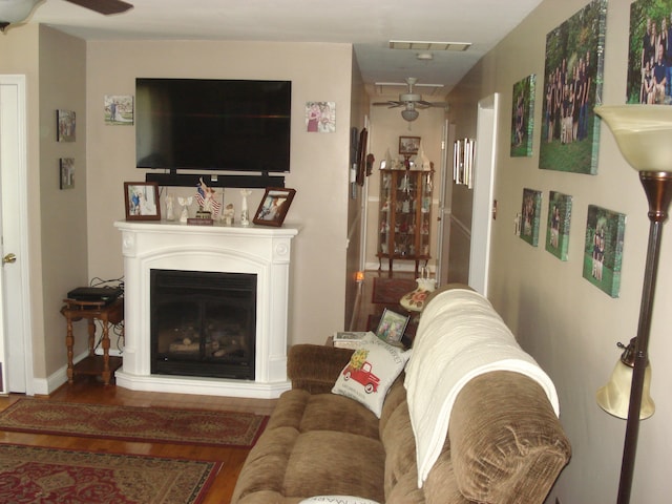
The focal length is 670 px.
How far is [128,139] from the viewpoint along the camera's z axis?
16.4 feet

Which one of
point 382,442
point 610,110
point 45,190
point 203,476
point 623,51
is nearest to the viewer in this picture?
point 610,110

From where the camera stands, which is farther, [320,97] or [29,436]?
[320,97]

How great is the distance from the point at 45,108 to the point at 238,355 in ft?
6.92

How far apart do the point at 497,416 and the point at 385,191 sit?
27.1ft

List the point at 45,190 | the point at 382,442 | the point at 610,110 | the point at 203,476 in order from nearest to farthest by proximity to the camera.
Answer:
the point at 610,110 → the point at 382,442 → the point at 203,476 → the point at 45,190

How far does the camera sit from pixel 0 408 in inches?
171

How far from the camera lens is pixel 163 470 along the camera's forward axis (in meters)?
3.56

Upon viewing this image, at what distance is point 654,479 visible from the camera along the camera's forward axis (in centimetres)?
191

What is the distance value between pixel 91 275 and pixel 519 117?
10.9 feet

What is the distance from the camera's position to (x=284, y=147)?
4852 mm

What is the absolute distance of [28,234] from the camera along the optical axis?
14.5 feet

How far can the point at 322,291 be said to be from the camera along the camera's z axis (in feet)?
16.6

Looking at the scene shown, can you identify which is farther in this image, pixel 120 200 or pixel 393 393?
pixel 120 200

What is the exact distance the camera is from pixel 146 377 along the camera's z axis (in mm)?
4766

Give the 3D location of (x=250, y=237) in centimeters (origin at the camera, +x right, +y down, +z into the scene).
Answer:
(-58, -10, 460)

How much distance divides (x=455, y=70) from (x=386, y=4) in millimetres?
2905

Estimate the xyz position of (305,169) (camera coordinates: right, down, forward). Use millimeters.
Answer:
(-227, -603, 4938)

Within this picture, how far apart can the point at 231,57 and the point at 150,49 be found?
23.2 inches

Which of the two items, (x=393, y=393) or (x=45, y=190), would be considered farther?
(x=45, y=190)

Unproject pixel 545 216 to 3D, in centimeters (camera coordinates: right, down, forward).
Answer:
(103, -17, 330)

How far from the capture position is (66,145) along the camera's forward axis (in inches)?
186

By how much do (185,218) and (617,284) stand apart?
128 inches
